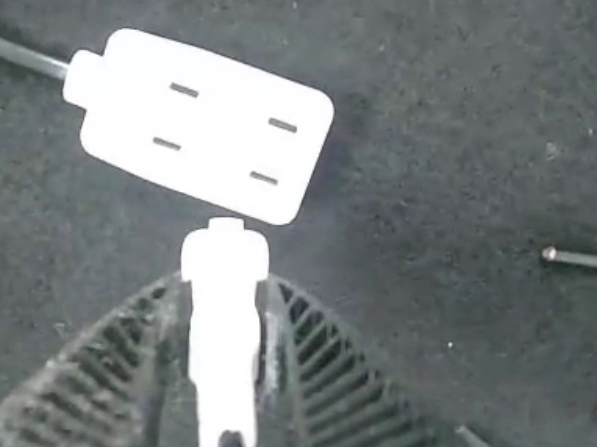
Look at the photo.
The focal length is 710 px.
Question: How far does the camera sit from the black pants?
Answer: The camera can't see the black pants from here.

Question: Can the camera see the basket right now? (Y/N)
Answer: N

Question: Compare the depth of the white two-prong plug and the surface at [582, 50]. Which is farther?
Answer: the surface at [582, 50]

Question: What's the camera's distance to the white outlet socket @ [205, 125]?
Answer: 14.9cm

